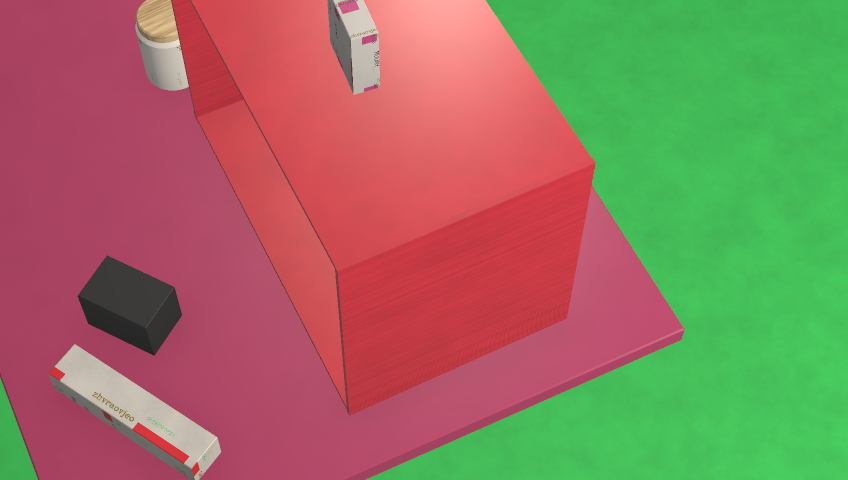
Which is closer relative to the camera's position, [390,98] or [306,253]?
[390,98]

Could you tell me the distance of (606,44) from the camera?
2.765 m

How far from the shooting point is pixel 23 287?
69.80 inches

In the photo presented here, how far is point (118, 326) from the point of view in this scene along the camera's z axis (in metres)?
1.706

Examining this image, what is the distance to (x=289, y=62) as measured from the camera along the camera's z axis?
5.070 feet

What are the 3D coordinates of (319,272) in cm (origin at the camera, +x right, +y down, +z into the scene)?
(-12.4, 3.9, 177.9)

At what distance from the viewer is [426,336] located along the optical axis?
5.311ft

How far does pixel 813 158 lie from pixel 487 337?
1.150 m

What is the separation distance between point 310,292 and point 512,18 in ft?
3.849

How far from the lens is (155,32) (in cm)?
183.4

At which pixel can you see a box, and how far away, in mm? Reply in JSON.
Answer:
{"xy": [130, 305], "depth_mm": 1684}

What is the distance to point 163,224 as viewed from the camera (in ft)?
5.972

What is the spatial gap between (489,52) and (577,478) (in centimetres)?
96.4

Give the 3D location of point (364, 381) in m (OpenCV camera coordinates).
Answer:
(-0.065, 0.154, 1.636)

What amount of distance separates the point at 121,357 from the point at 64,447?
12.3cm

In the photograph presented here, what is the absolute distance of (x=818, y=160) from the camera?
2.633m

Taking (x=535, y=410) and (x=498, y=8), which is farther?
(x=498, y=8)

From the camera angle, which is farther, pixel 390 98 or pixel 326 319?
pixel 326 319
